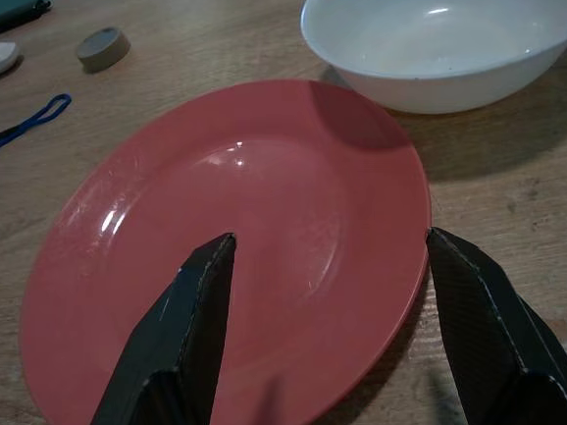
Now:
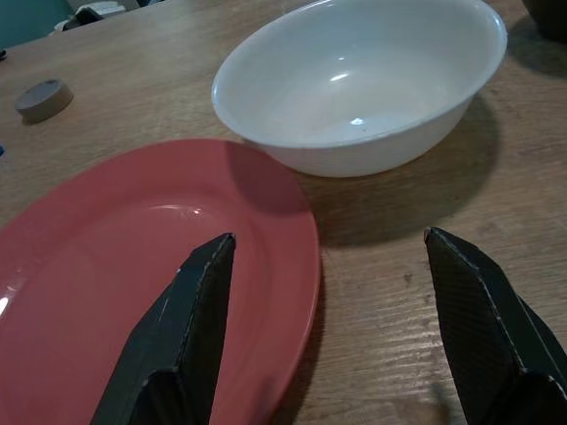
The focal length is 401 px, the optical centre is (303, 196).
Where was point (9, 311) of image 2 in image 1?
[114, 243]
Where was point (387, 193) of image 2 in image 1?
[481, 130]
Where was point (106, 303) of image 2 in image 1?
[207, 235]
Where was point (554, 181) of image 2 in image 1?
out of view
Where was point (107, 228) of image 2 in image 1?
[195, 167]
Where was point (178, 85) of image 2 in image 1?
[239, 31]
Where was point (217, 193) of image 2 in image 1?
[305, 132]
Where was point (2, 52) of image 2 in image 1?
[47, 3]
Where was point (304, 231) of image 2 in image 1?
[407, 164]
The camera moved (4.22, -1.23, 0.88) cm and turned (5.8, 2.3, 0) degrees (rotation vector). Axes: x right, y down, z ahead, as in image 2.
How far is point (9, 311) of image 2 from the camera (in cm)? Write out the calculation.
In image 1: (114, 243)
Lens distortion: small
With the camera's turn undone = (114, 243) rotated by (-5.8, -2.3, 0) degrees = (90, 286)
Disparity in x = 90 - 9 = 81 px
Pixels from centre = 90 - 303 = -213 px
Depth = (focal length * move right - pixels from centre * move ahead) / disparity = (401 * 4.22 - (-213) * 0.88) / 81 = (1692.22 - (-187.44)) / 81 = 1879.66 / 81 = 23.2 cm
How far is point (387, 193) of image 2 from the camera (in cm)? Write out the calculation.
In image 1: (481, 130)
Lens distortion: small
With the camera's turn undone = (481, 130) rotated by (-5.8, -2.3, 0) degrees = (460, 172)
Disparity in x = 460 - 387 = 73 px
Pixels from centre = 460 - 303 = 157 px
Depth = (focal length * move right - pixels from centre * move ahead) / disparity = (401 * 4.22 - 157 * 0.88) / 73 = (1692.22 - 138.16) / 73 = 1554.06 / 73 = 21.3 cm
